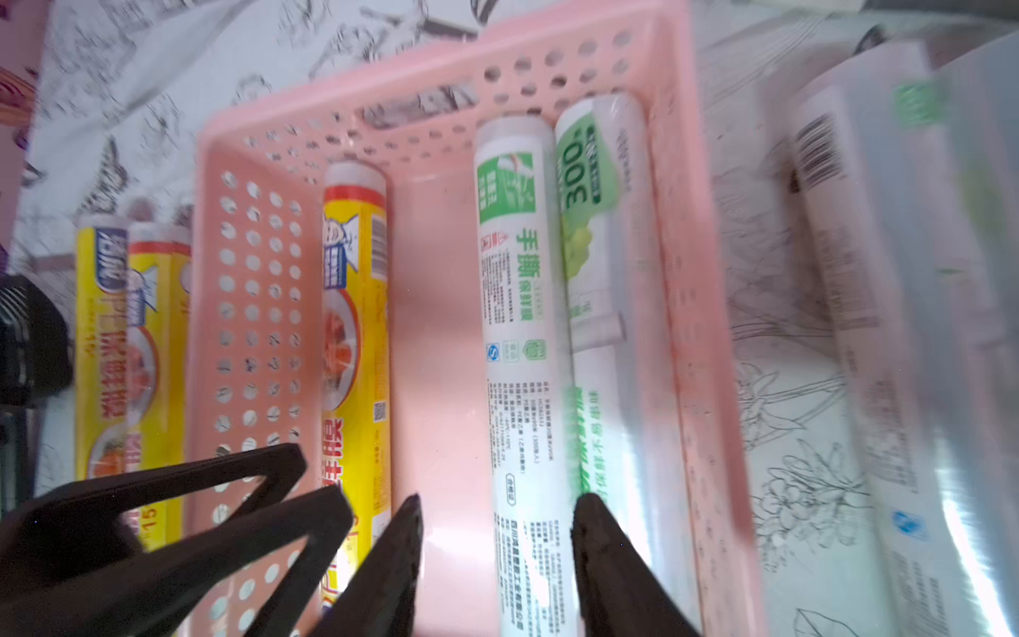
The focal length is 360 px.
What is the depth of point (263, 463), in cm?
15.4
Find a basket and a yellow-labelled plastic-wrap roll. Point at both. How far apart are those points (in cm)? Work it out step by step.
Basket: at (581, 47), depth: about 16.0 cm
Yellow-labelled plastic-wrap roll: at (355, 242), depth: about 22.2 cm
Difference across the image: about 14.4 cm
Depth difference = 22.2 - 16.0 = 6.2 cm
Total distance = sqrt(difference across the image^2 + depth difference^2) = sqrt(14.4^2 + 6.2^2) = 15.7 cm
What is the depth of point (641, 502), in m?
0.161
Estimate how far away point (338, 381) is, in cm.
21.8
